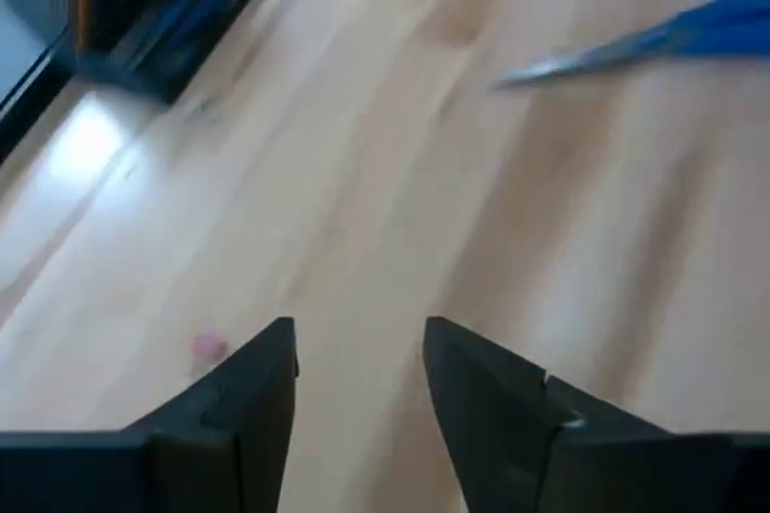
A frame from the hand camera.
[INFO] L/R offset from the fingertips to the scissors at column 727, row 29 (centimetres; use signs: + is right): +19.0
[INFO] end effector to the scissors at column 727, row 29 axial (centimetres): 16.0
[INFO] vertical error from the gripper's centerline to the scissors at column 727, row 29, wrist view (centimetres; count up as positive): +8.6
